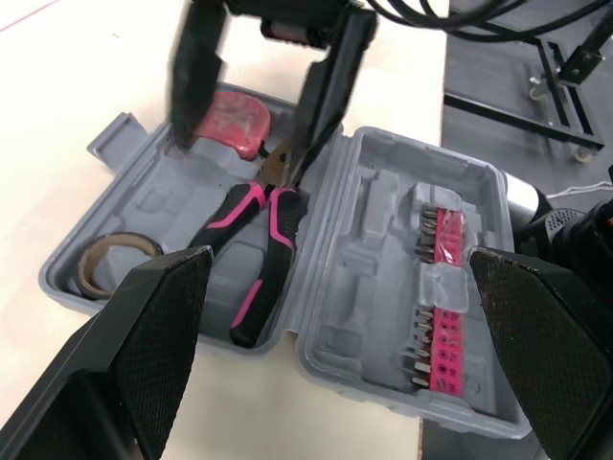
**Estimate depth: the tape roll at (105, 264). [cm]**
20.0cm.

**What is the depth value of the red tape measure at (231, 120)? [cm]**
26.8cm.

**How far is the point at (324, 315) from where the picture was taken? [cm]**
20.1cm.

**Need to know the nearer one: the point at (567, 250) or the point at (374, 329).**
The point at (374, 329).

